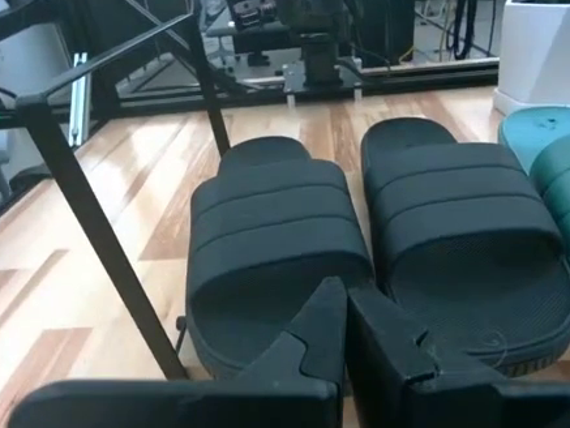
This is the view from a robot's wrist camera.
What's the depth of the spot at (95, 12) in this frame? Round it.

Somewhere near 27 in.

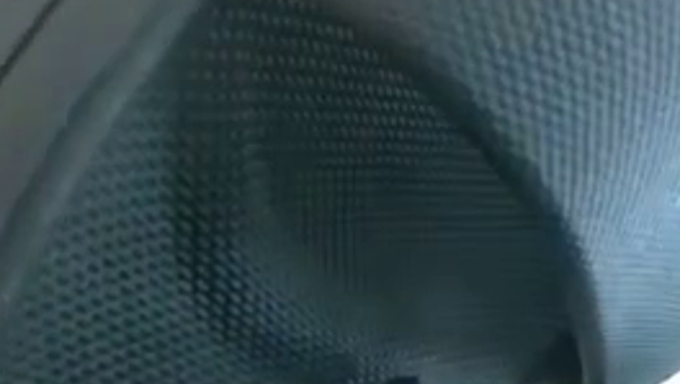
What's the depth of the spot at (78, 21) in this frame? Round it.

Somewhere near 3 in.

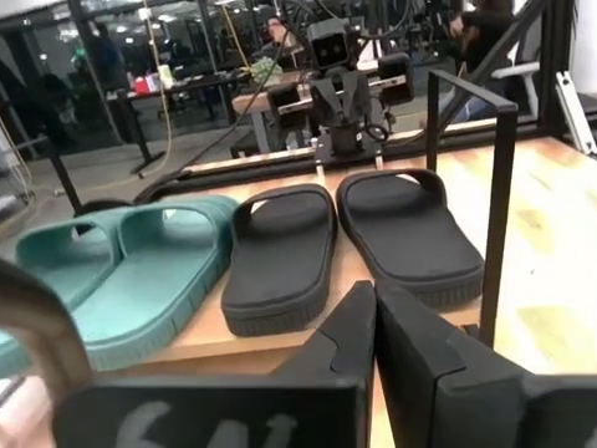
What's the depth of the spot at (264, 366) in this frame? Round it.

Somewhere near 13 in.

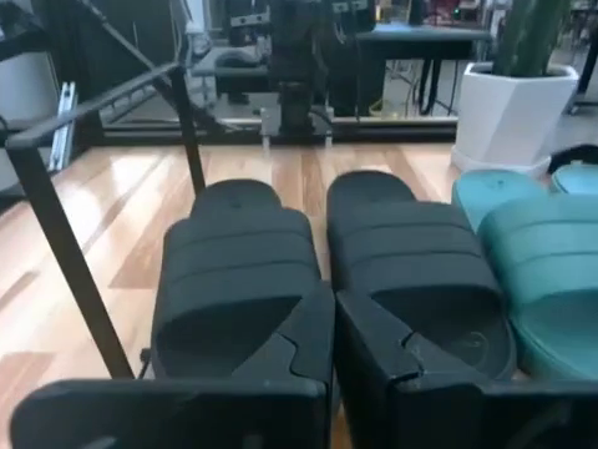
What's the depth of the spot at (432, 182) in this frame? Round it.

Somewhere near 22 in.

